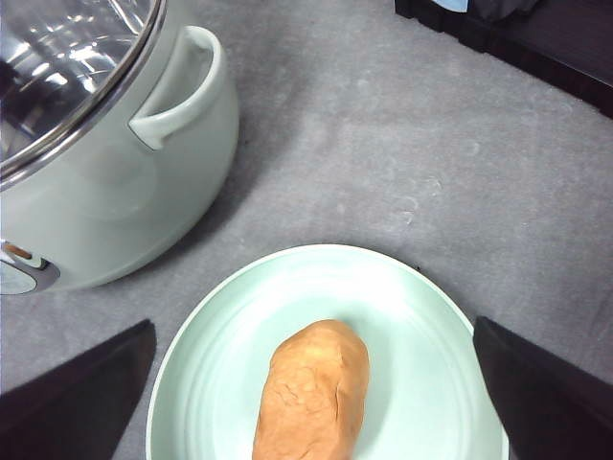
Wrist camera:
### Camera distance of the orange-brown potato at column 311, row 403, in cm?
21.4 cm

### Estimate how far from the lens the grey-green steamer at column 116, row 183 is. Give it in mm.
243 mm

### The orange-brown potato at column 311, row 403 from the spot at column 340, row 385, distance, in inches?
0.7 in

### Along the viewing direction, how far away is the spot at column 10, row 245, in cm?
24.1 cm

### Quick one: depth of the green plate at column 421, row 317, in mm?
268 mm

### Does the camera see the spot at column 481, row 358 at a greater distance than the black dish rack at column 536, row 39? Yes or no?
No

